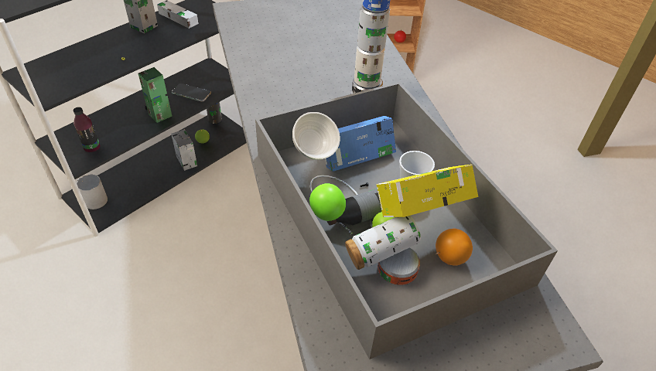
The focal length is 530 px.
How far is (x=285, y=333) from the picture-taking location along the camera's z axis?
5.939ft

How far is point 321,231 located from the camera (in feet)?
3.37

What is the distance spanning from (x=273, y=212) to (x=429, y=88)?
72.78 inches

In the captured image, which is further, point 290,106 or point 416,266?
point 290,106

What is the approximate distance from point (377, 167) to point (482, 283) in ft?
1.50

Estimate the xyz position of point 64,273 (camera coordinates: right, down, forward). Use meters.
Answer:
(-0.970, 0.326, 1.943)

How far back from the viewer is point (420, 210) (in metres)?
1.03

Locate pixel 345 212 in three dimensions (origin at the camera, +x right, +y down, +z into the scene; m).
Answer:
(0.038, 0.060, 1.151)

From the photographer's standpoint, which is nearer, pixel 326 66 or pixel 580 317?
pixel 326 66

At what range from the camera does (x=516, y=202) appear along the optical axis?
89.67 inches

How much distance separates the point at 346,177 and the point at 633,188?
1.70 m

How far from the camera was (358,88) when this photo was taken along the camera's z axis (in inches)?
57.02

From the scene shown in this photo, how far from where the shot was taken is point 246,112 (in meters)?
1.46

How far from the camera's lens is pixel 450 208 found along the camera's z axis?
123.9cm

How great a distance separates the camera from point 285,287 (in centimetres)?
107.6

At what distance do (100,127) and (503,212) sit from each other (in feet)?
5.18
